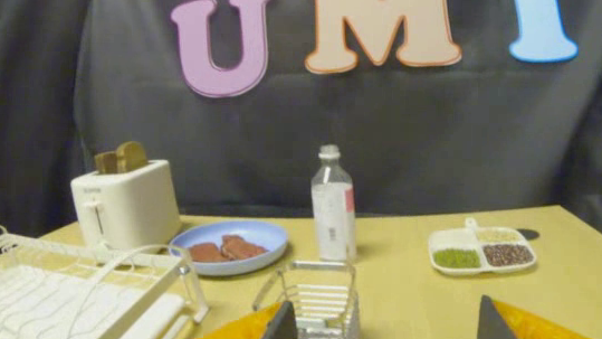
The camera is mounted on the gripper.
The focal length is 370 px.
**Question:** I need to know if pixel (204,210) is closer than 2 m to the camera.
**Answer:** Yes

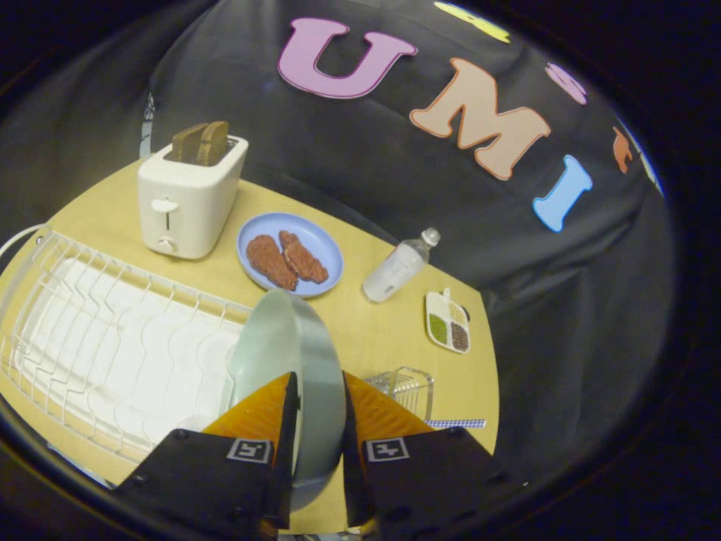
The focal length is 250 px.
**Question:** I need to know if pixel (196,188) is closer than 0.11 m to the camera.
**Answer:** No

